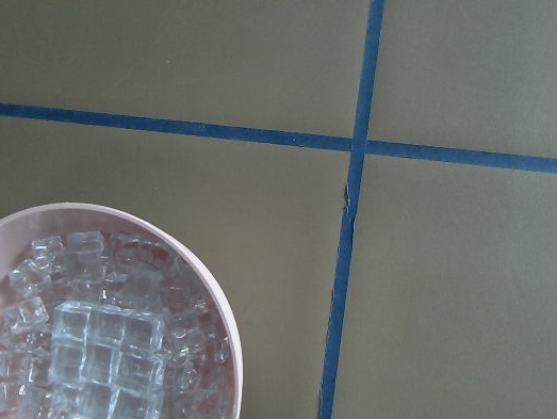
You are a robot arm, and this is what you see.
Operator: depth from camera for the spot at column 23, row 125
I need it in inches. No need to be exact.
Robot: That's 16 in.
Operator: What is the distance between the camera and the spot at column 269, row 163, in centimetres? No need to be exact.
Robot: About 37 cm from the camera.
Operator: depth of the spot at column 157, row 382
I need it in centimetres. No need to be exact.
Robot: It's roughly 32 cm from the lens.
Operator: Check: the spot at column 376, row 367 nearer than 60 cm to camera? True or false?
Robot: true
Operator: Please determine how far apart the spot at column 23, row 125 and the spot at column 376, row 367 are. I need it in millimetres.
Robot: roughly 332 mm
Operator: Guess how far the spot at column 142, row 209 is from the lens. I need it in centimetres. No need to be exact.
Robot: It's roughly 38 cm from the lens.
